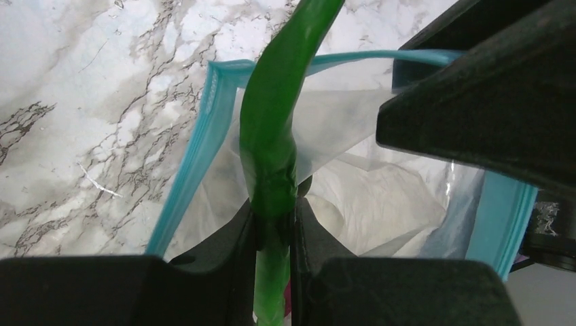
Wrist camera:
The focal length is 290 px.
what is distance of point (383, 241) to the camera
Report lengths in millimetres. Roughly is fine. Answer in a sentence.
The camera is 358 millimetres from point (383, 241).
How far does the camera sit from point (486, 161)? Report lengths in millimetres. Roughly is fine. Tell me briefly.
Around 75 millimetres.
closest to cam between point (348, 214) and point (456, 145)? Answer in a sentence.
Point (456, 145) is nearer.
